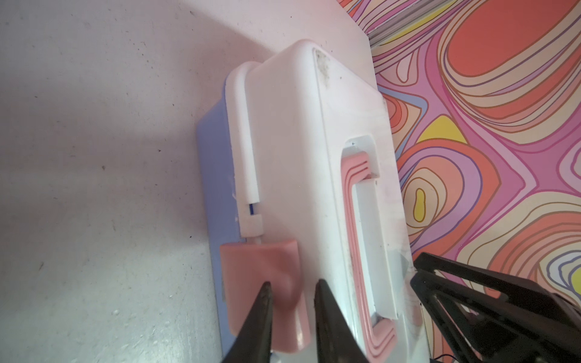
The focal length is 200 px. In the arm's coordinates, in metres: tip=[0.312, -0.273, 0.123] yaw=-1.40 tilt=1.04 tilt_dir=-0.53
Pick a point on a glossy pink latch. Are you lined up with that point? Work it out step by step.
Glossy pink latch: at (251, 273)
Where the gripper would land if lowered vertically: (291, 295)
Gap right in the image: about -0.008 m
Gap up in the image: about 0.008 m
Image right, in the arm's axes = (cos(yaw), sin(yaw)) = (cos(-1.40), sin(-1.40)) = (0.170, -0.985)
Image up, in the arm's axes = (-sin(yaw), cos(yaw)) = (0.985, 0.170)
Move = gap right * image right + gap up * image up = -0.008 * (0.170, -0.985) + 0.008 * (0.985, 0.170) = (0.007, 0.009) m
Target = tip + move = (0.312, -0.273) + (0.007, 0.009) = (0.319, -0.264) m
Length of the move = sqrt(0.007^2 + 0.009^2) = 0.011 m
Lined up (within 0.02 m)? 0.011 < 0.02, so yes
